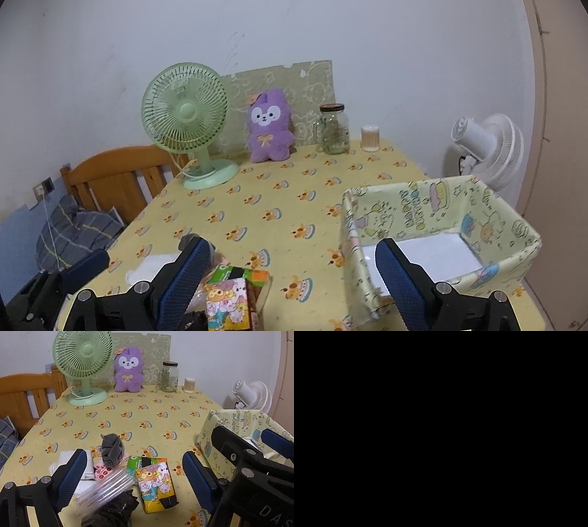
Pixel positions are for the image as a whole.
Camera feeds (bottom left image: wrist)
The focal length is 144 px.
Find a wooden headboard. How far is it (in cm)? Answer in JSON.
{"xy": [16, 394], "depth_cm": 66.8}
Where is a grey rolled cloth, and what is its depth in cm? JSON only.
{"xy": [112, 452], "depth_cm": 23.2}
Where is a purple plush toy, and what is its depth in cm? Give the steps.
Pixel: (129, 373)
Endpoints: (114, 369), (142, 369)
Apparent span = 142 - 114 = 28 px
True span ≈ 12.8 cm
Distance = focal length * true span / apparent span = 144 * 12.8 / 28 = 65.8 cm
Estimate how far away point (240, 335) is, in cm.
62.8
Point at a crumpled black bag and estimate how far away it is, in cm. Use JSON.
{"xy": [109, 517], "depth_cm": 13.7}
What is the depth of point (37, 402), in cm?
70.9
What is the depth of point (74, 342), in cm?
37.9
